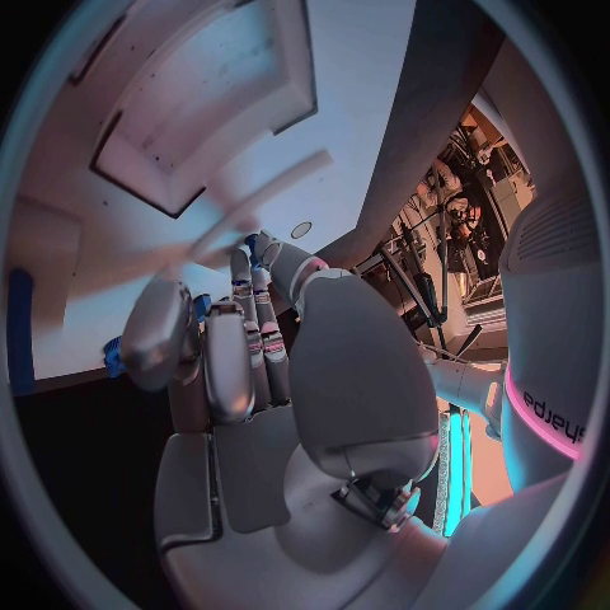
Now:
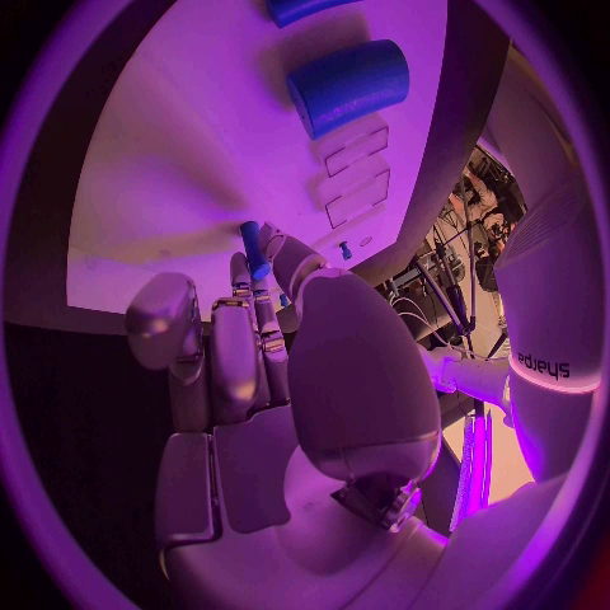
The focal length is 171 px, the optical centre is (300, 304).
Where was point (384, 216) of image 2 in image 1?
[330, 184]
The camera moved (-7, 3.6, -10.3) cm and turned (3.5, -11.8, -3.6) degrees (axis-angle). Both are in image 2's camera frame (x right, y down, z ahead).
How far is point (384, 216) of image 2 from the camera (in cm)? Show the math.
In image 1: (330, 184)
Lens distortion: too large to triangulate
Estimated depth ≈ 22.4 cm
